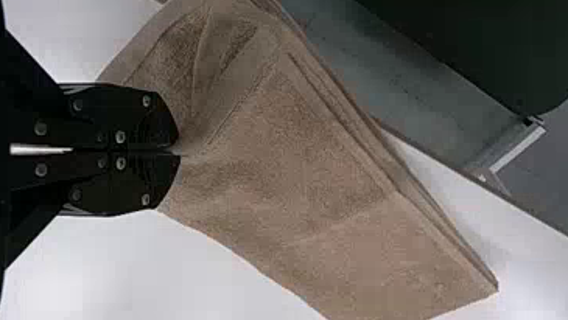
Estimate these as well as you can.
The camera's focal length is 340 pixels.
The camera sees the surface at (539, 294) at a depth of 0.38 m.
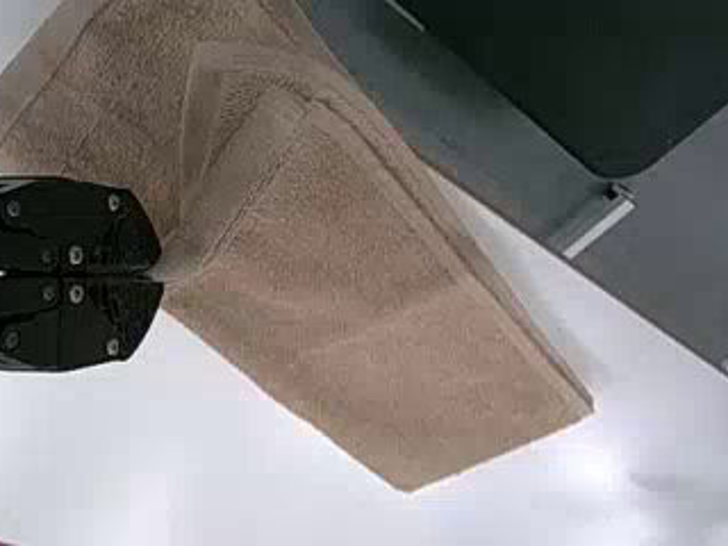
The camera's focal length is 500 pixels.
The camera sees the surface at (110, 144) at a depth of 0.25 m.
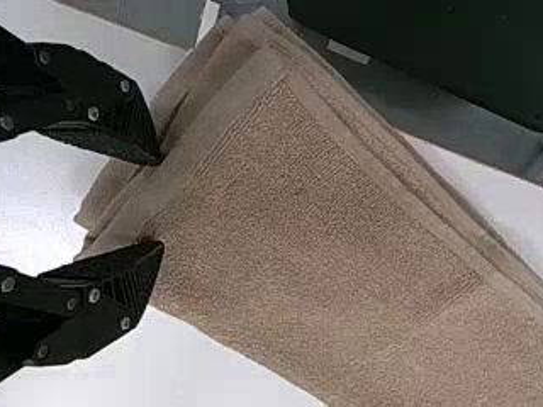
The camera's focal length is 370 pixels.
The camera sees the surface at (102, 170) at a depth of 0.22 m.
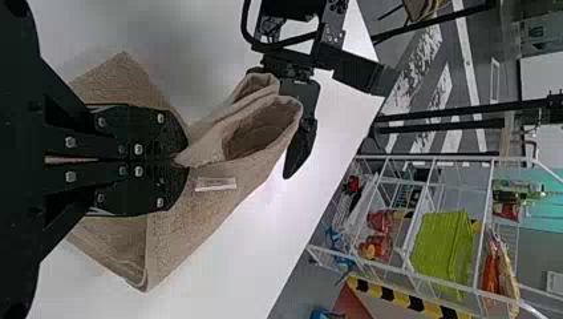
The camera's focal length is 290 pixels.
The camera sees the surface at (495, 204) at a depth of 1.44 m.
